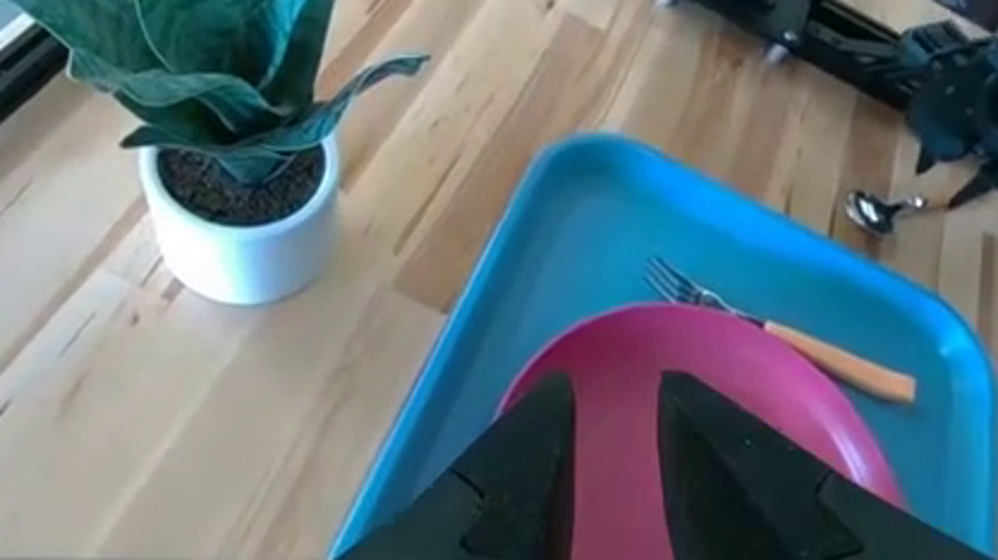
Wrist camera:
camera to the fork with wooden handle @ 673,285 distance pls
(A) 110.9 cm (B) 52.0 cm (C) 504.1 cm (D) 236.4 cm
(B)

